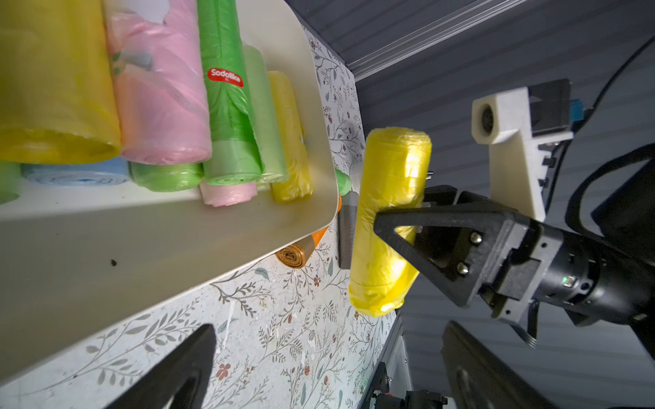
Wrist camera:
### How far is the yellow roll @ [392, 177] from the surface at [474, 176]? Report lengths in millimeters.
~569mm

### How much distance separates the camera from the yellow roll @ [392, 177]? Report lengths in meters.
~0.150m

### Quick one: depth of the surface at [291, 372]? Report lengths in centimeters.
~29.9cm

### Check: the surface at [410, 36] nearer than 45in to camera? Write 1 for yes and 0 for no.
1

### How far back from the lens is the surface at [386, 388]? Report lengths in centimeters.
~52.9cm

